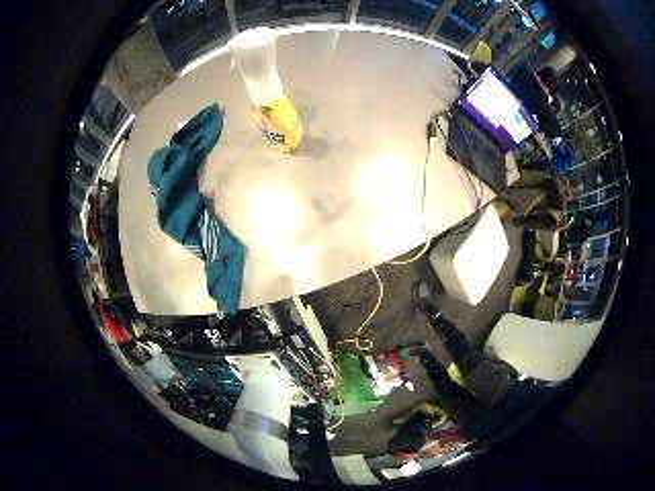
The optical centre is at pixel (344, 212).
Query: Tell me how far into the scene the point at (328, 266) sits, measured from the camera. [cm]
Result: roughly 30.5 cm
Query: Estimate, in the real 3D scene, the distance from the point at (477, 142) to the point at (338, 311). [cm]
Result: roughly 122.0 cm
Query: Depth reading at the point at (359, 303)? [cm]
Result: roughly 95.5 cm
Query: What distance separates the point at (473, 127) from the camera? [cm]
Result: roughly 46.8 cm
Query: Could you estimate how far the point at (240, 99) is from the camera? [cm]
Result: roughly 33.2 cm
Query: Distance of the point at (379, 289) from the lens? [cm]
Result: roughly 99.6 cm
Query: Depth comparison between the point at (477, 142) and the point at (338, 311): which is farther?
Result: the point at (338, 311)
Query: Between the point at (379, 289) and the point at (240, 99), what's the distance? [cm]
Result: roughly 124.7 cm
